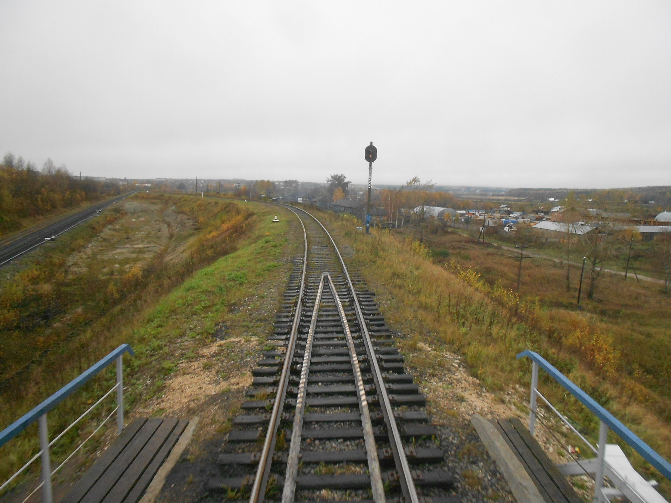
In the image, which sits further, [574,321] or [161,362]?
[574,321]

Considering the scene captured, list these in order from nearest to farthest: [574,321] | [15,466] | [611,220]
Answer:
[15,466] < [574,321] < [611,220]

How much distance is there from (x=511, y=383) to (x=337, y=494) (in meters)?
3.66

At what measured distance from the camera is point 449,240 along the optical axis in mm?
52594

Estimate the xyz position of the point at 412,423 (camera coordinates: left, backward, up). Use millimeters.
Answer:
(-963, -4074, -2157)

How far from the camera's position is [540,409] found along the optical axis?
468 cm

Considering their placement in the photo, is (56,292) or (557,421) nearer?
(557,421)

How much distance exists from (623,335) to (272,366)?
23.7 meters

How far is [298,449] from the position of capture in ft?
11.6

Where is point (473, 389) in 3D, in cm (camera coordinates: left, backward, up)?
(-215, -507, -216)

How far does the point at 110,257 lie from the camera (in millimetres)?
28031

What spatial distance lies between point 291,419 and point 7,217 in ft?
149

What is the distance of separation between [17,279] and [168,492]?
79.9 ft

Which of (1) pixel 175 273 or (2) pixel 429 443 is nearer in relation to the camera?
(2) pixel 429 443

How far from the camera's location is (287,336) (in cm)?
648

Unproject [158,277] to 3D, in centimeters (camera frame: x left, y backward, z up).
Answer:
(1056, -1936, -153)

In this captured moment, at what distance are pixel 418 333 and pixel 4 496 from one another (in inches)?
250

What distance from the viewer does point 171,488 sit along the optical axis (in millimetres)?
3264

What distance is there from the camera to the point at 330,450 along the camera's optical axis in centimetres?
361

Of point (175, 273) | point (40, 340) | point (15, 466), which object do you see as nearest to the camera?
point (15, 466)

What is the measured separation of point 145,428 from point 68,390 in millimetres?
1531

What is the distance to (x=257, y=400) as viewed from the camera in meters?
4.50

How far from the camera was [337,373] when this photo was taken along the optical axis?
17.1 ft
